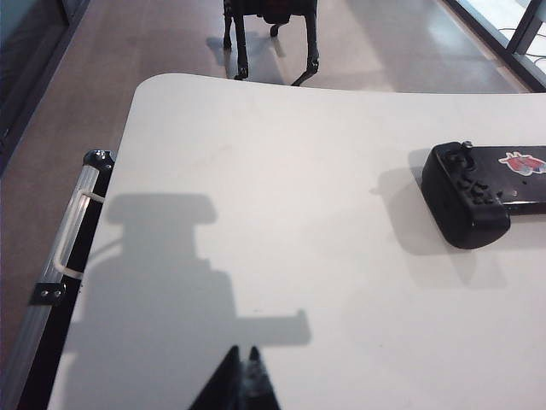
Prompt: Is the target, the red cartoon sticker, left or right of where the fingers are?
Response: Right.

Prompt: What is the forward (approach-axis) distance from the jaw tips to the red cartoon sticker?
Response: Approx. 0.292 meters.

